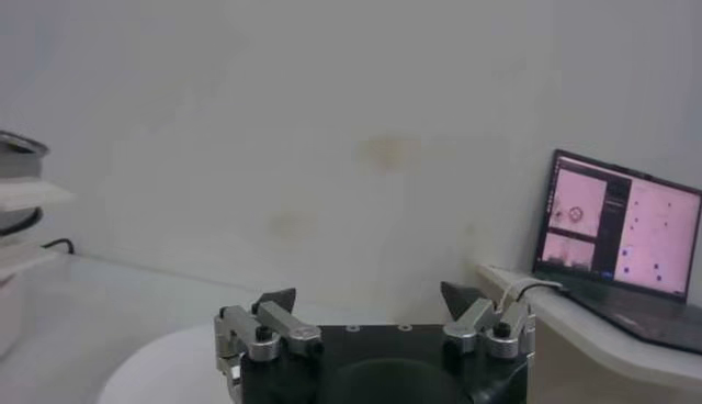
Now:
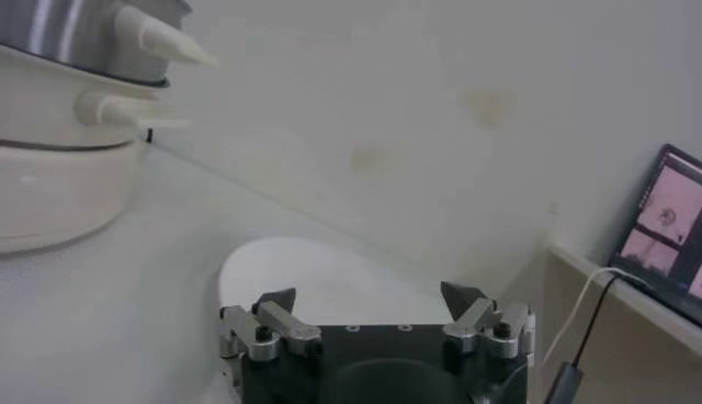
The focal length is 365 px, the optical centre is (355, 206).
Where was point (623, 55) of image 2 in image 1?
[492, 81]
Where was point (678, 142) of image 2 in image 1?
[566, 145]
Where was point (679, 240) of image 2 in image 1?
[592, 233]
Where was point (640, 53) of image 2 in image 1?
[506, 77]
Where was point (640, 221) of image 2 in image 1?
[551, 224]
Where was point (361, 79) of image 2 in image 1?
[259, 153]
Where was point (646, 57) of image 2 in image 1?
[513, 79]
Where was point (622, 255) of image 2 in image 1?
[543, 259]
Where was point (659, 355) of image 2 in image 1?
[563, 360]
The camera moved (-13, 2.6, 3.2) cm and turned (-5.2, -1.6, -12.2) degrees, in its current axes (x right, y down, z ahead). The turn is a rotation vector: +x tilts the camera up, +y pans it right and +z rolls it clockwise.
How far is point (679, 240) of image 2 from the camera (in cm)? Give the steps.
In image 1: (592, 233)
Lens distortion: small
Corrected for the turn = (592, 233) rotated by (5.2, 1.6, 12.2) degrees = (597, 251)
Disparity in x = 597 − 679 = -82 px
Pixels from centre = 597 − 355 = 242 px
Depth = (focal length × move right − pixels from centre × move ahead) / disparity = (365 × (-13) − 242 × 3.2) / (-82) = (-4745 − 774.4) / (-82) = -5519.4 / (-82) = 67.3 cm
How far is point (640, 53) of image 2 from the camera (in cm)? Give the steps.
In image 1: (506, 77)
Lens distortion: small
Corrected for the turn = (506, 77) rotated by (5.2, 1.6, 12.2) degrees = (552, 75)
Disparity in x = 552 − 640 = -88 px
Pixels from centre = 552 − 355 = 197 px
Depth = (focal length × move right − pixels from centre × move ahead) / disparity = (365 × (-13) − 197 × 3.2) / (-88) = (-4745 − 630.4) / (-88) = -5375.4 / (-88) = 61.1 cm
